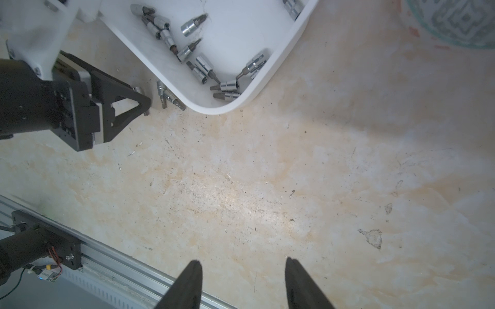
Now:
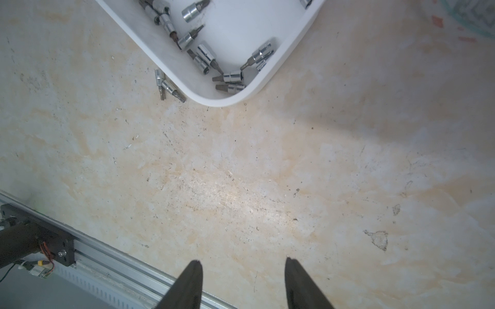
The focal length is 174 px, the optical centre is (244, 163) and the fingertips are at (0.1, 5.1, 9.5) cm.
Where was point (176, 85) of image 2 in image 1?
[175, 95]
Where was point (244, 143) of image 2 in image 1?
[241, 147]
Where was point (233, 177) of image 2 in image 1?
[232, 180]
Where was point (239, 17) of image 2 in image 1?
[233, 31]
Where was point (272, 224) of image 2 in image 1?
[270, 225]
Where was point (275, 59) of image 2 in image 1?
[266, 68]
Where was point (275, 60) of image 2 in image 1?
[266, 69]
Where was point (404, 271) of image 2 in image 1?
[399, 269]
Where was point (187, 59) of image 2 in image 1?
[186, 70]
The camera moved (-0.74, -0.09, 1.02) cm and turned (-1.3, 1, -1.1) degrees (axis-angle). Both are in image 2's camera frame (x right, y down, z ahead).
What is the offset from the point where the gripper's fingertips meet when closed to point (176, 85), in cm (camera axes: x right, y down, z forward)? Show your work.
In image 1: (175, 95)
Lens distortion: small
Corrected for the turn = (175, 95) rotated by (1.3, -1, 1.1) degrees = (172, 89)
Disparity in x = 172 - 176 = -4 px, too small to triangulate
Depth by eye ~ 22.9 cm
Right of the camera ~ -9.0 cm
Down from the camera ~ -9.6 cm
From the fingertips = (right, down, depth) - fingertips = (-9.0, -9.6, 22.9) - (0.1, 5.1, 9.5) = (-9.1, -14.7, 13.4) cm
Between the fingers? no
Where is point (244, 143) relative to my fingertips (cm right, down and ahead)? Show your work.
In image 1: (241, 147)
Lens distortion: small
Corrected for the turn = (241, 147) rotated by (1.3, -1, 1.1) degrees = (238, 143)
Disparity in x = 238 - 244 = -6 px, too small to triangulate
Depth by eye ~ 21.8 cm
Right of the camera ~ 0.0 cm
Down from the camera ~ -2.3 cm
From the fingertips = (right, down, depth) - fingertips = (0.0, -2.3, 21.8) - (0.1, 5.1, 9.5) = (-0.1, -7.4, 12.3) cm
Between the fingers? no
